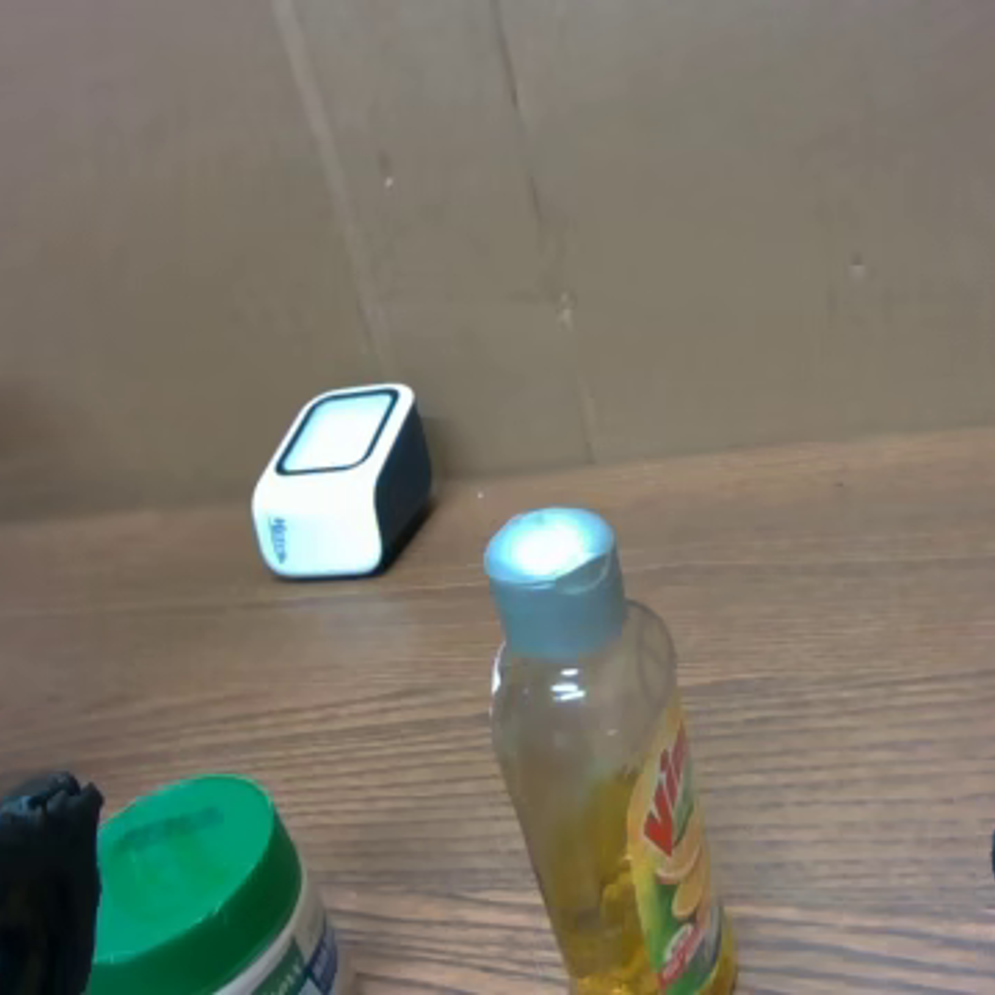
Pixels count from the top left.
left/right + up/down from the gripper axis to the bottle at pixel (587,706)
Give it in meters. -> right: 0.004, then down: 0.062
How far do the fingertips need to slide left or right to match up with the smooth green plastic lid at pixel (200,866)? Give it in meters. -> left: 0.105
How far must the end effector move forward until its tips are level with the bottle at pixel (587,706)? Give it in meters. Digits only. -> 0.099
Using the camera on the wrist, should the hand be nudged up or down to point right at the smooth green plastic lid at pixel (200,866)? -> down
